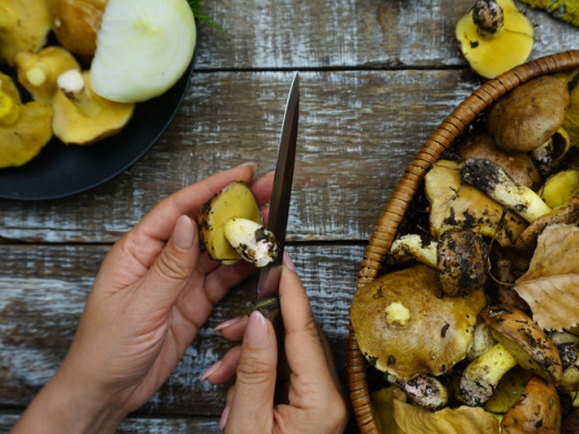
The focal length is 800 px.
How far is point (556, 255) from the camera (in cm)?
42.4
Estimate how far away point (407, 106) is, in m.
0.566
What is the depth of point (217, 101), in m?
0.575
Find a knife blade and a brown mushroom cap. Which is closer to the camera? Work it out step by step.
Knife blade: at (280, 198), depth ≈ 47.8 cm
Brown mushroom cap: at (420, 327), depth ≈ 43.1 cm
Depths: 43.1 < 47.8
Closer: brown mushroom cap
